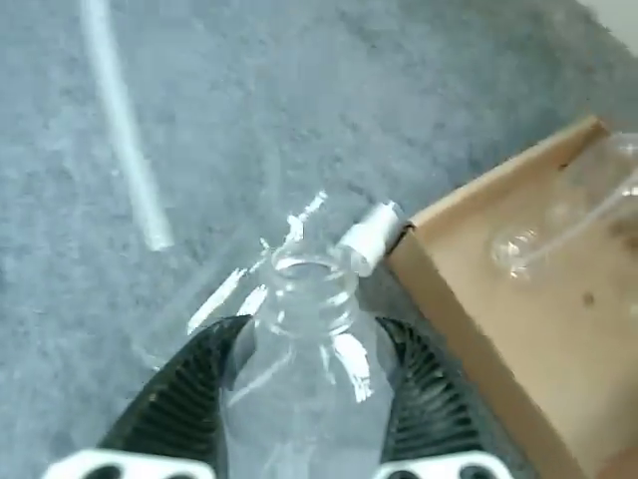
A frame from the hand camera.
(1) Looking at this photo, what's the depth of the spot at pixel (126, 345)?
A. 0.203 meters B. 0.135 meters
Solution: A
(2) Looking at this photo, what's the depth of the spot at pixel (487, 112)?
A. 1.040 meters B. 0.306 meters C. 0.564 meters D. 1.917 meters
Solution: B
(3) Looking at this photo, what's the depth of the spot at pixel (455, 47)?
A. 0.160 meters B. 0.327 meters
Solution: B
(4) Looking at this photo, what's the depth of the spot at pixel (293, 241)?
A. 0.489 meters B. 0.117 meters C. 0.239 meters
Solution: C
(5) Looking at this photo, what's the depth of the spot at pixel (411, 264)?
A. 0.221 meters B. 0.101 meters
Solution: A
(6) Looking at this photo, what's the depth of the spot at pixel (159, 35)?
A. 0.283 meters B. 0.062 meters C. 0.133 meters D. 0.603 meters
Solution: A
